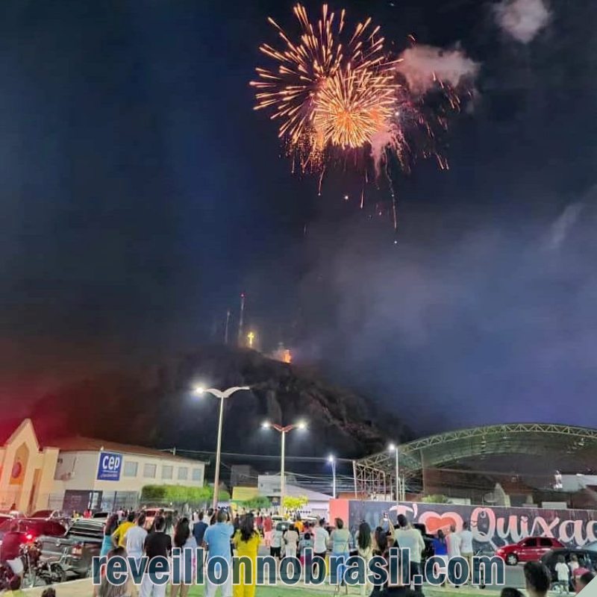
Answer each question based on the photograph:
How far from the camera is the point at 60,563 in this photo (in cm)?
1170

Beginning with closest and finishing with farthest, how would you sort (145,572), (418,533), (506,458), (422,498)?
(145,572), (418,533), (422,498), (506,458)

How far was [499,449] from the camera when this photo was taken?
155 feet

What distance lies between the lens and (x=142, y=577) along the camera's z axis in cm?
782

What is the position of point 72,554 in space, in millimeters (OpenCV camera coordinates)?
(-5595, 6333, 12305)

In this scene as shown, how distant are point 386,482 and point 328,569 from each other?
4008cm

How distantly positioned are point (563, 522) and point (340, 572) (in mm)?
12862

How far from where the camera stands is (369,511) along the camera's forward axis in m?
20.0

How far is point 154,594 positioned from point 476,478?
178ft

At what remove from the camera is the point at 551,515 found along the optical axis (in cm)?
1933

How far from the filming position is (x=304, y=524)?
19.5 meters

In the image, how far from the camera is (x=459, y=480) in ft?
176

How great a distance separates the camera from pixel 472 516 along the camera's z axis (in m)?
18.9

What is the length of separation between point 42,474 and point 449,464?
130 ft

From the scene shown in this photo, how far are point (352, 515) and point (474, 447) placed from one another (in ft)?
96.1

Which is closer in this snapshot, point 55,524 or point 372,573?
point 372,573

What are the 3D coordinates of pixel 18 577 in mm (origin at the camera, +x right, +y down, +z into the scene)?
(-4527, 4503, 8047)

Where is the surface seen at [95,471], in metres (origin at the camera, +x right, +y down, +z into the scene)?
(-13.02, 11.06, 31.89)

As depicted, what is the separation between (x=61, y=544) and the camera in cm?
1235

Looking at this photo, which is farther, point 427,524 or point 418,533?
point 427,524

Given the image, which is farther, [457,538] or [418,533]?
[457,538]

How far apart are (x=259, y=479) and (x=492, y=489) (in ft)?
89.9

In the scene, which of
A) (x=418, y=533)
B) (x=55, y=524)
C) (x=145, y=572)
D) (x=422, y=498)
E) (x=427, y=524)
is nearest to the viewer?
(x=145, y=572)
